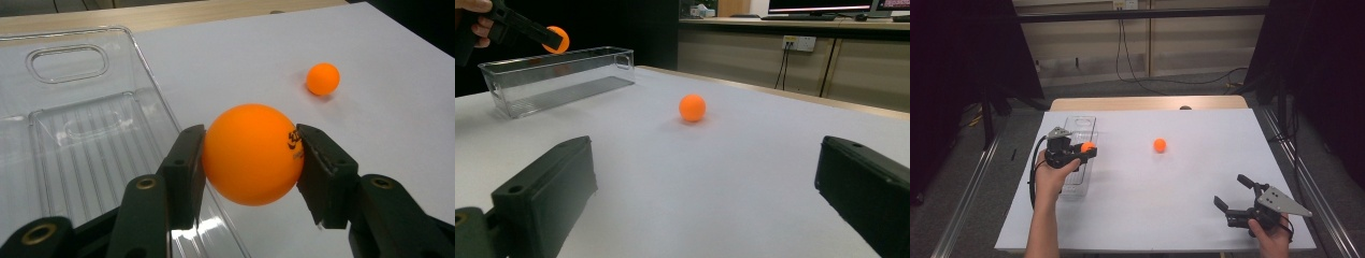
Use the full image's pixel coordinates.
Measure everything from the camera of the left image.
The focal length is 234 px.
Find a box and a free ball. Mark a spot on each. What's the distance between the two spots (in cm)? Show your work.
Box: at (80, 133), depth ~ 20.7 cm
Free ball: at (322, 78), depth ~ 28.2 cm
Gap in the image plane ~ 25.5 cm
Depth gap = 28.2 - 20.7 = 7.5 cm
Distance = sqrt(gap in the image plane**2 + depth gap**2) = sqrt(25.5**2 + 7.5**2) = 26.6 cm
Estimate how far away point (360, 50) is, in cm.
40.6
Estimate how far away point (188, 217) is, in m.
0.075
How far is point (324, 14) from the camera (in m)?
0.464
